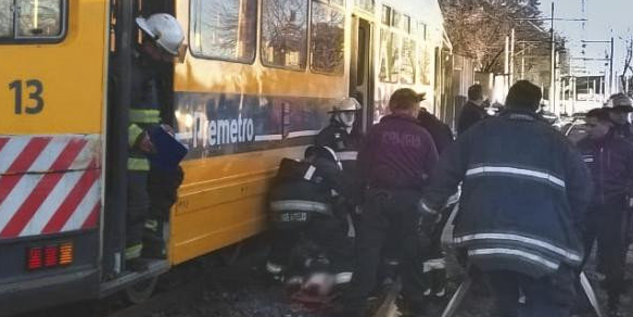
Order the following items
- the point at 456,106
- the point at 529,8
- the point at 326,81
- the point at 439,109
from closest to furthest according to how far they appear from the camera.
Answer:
the point at 326,81 → the point at 439,109 → the point at 456,106 → the point at 529,8

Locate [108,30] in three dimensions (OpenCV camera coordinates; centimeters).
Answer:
(-117, -72, 557)

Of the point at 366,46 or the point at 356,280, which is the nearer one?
the point at 356,280

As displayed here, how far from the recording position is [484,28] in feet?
196

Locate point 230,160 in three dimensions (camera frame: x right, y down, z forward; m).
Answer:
(-0.64, 0.01, 7.51)

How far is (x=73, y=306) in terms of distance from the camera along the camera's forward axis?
23.6 ft

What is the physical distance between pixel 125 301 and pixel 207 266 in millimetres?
1569

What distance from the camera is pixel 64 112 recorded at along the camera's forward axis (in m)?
5.34

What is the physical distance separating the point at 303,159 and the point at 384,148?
1214 millimetres

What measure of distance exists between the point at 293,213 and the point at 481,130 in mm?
2718

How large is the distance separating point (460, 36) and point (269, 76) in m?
47.5

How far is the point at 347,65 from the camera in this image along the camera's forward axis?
10.7 m

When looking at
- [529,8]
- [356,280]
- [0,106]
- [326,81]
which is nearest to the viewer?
[0,106]

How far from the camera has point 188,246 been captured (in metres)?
6.85

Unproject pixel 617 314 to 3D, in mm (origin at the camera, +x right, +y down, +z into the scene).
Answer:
(2399, 1242, 8404)

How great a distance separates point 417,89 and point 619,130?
727cm

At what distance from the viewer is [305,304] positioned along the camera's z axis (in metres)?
8.19

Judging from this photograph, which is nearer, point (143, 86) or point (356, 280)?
point (143, 86)

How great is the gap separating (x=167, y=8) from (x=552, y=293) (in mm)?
2936

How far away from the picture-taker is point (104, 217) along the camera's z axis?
571cm

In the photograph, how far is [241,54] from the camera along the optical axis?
7.62m

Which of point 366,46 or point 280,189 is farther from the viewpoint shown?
point 366,46

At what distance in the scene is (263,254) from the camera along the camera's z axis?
33.4ft
